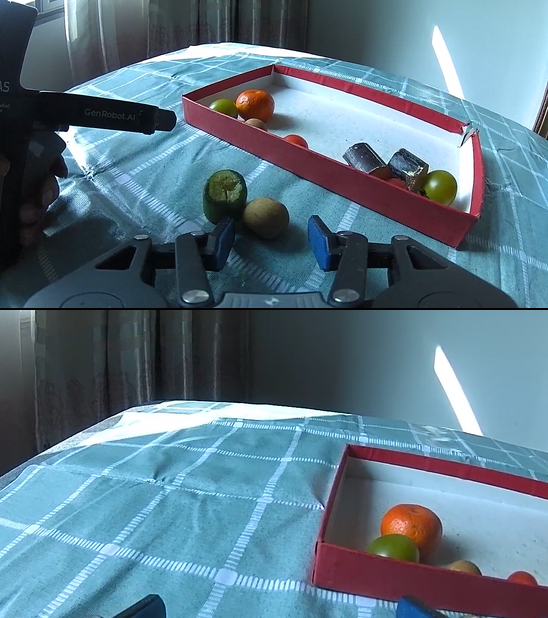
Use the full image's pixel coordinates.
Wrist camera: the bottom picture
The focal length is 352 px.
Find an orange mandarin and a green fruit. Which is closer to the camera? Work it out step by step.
Orange mandarin: at (411, 522), depth: about 22.8 cm
Green fruit: at (392, 548), depth: about 20.4 cm
Depths: 20.4 < 22.8
Answer: green fruit
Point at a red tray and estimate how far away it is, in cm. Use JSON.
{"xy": [456, 587], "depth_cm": 18.5}
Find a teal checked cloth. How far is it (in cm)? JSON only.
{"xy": [149, 521], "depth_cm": 26.9}
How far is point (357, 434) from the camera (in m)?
0.480
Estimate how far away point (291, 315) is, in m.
1.110
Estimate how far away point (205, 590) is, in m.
0.206
